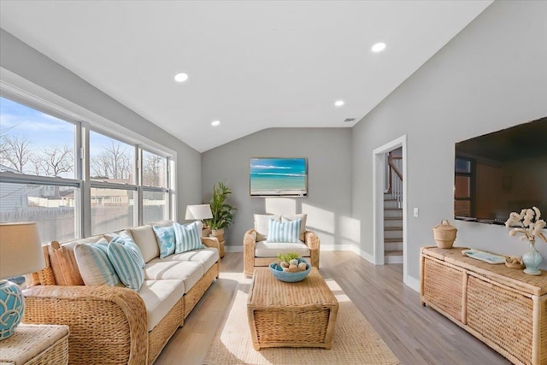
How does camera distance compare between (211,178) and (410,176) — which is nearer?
(410,176)

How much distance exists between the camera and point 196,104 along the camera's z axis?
4062 millimetres

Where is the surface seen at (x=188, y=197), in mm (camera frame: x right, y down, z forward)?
(-1695, 307, 5871)

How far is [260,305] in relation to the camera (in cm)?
233

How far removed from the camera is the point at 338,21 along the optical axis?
2.71 m

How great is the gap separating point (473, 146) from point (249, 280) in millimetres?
3244

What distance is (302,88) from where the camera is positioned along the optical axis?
4297 mm

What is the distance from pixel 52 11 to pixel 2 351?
1.95m

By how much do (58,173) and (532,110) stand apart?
3920mm

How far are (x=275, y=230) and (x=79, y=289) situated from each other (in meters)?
3.15

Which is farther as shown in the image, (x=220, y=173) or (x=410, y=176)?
(x=220, y=173)

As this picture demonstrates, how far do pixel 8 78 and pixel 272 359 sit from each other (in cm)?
271

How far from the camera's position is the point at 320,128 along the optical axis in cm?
678

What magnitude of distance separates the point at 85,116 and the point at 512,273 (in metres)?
3.78

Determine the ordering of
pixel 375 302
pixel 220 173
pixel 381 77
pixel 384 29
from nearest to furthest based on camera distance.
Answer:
pixel 384 29
pixel 375 302
pixel 381 77
pixel 220 173

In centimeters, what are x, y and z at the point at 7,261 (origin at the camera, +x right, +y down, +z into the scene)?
(-116, 34, 128)

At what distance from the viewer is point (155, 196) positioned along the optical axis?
4.67 m

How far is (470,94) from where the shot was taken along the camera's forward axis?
9.70 feet

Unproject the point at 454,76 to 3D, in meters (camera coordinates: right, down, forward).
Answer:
(1.96, -1.15, 3.19)

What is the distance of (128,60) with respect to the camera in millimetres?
2588

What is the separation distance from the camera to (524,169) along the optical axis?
2.22 m

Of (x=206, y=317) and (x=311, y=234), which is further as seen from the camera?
(x=311, y=234)

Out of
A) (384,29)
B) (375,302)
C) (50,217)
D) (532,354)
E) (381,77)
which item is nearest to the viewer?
(532,354)
